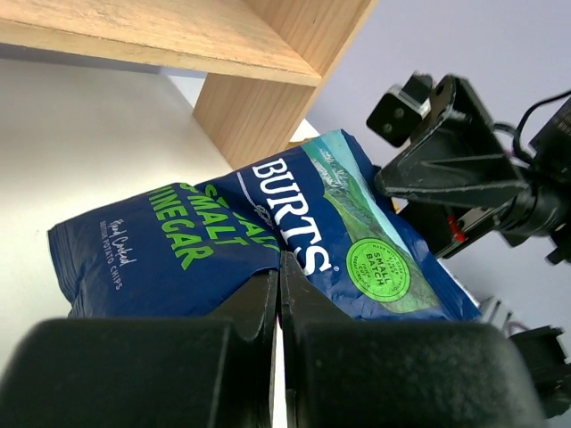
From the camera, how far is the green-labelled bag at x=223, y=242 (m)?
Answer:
0.130 m
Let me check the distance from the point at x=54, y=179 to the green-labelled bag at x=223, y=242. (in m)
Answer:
0.369 m
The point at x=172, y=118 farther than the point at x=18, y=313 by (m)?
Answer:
0.300 m
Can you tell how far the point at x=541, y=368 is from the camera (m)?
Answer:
0.409 m
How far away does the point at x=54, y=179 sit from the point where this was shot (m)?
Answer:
0.400 m
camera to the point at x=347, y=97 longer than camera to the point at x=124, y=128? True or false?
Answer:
True
